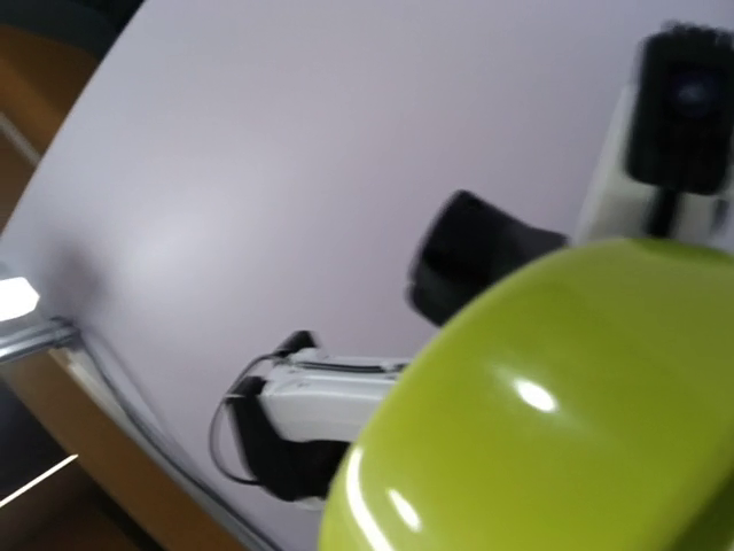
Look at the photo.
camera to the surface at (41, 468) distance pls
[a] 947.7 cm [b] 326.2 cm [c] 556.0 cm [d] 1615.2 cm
b

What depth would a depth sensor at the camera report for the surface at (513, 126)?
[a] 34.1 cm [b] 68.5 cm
b

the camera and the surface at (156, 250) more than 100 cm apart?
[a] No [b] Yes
a

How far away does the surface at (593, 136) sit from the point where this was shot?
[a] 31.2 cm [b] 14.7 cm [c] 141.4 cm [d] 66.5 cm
d

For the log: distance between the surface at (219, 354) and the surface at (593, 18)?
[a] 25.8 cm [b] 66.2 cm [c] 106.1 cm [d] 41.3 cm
b

